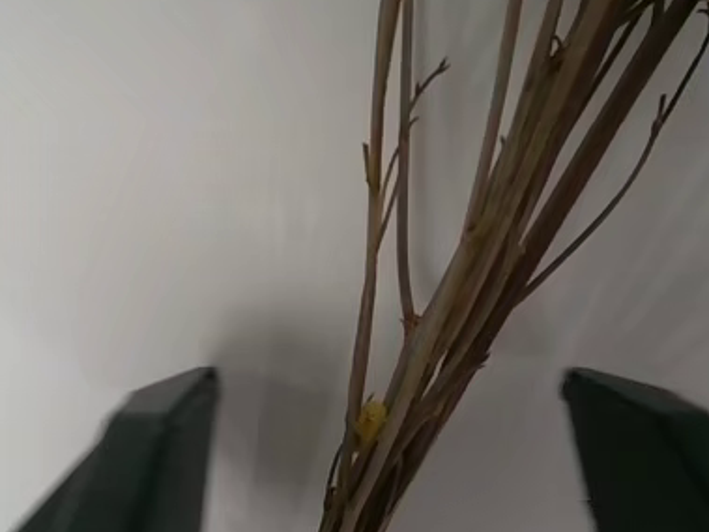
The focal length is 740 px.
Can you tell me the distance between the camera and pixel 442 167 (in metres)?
0.108

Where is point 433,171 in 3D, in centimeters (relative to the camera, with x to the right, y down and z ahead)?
(1.1, -1.3, 10.8)

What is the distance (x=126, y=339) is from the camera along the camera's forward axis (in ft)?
0.351

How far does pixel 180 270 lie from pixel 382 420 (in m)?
0.037

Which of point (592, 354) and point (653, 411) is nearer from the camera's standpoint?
point (653, 411)

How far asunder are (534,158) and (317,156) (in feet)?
0.100

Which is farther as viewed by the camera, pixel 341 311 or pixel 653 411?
pixel 341 311

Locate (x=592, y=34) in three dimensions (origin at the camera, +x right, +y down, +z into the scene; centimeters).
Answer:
(2.8, -2.7, 9.0)

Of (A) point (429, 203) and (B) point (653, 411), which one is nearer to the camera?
(B) point (653, 411)

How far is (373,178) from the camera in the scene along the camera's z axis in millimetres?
107

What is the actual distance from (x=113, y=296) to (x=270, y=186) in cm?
2.8

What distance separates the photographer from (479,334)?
0.105 metres

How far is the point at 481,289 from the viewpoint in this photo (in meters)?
0.102

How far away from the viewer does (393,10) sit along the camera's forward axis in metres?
0.105

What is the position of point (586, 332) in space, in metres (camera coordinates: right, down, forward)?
(0.034, 0.010, 0.108)

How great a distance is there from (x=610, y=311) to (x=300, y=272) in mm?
46

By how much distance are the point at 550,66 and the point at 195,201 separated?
0.051m

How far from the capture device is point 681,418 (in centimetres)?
8.2

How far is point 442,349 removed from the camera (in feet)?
0.338

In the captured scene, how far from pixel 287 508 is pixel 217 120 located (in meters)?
0.057

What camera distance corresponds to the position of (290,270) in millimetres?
107
